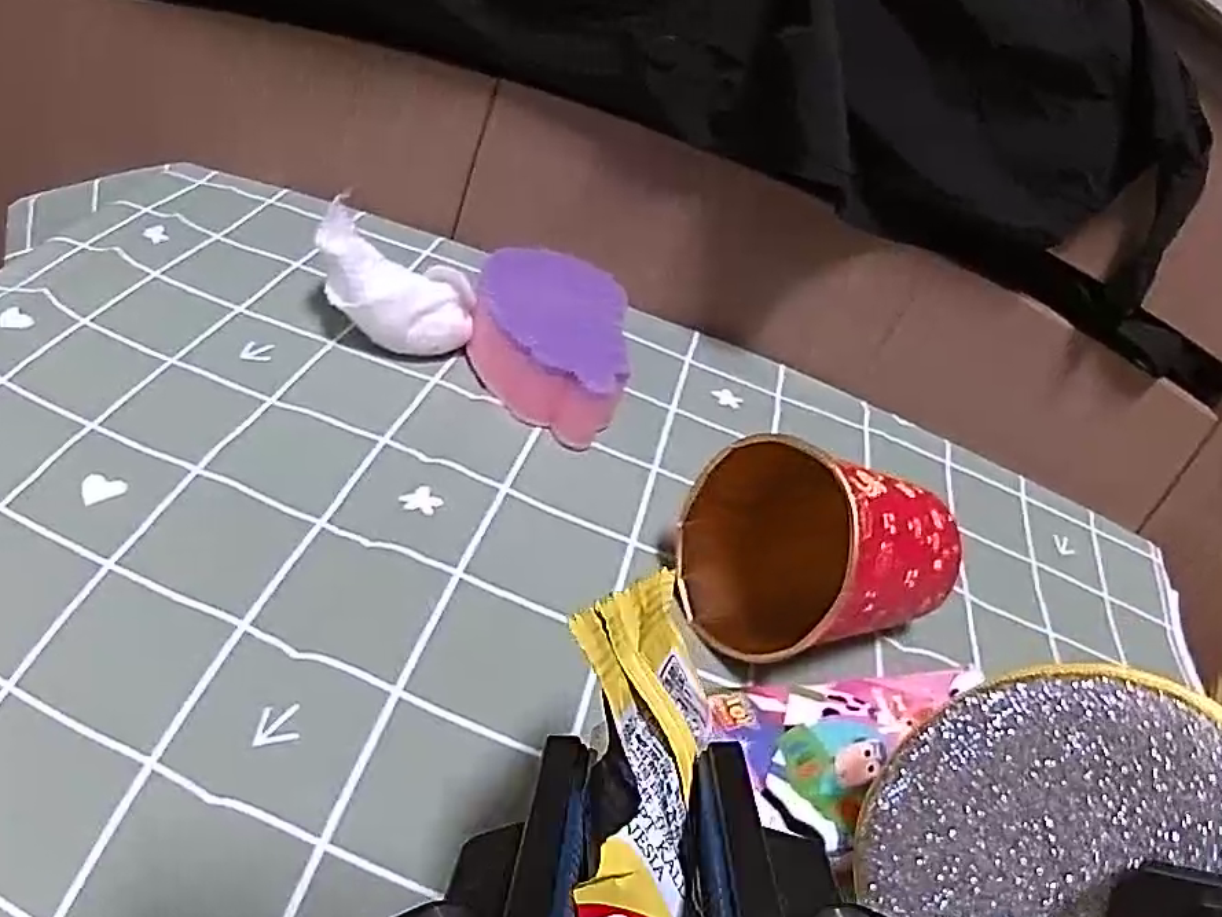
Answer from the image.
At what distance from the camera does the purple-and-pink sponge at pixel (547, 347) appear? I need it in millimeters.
316 mm
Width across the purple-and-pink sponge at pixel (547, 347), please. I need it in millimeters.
63 mm
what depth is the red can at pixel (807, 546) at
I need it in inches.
11 in
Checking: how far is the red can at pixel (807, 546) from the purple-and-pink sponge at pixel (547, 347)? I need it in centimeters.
12 cm
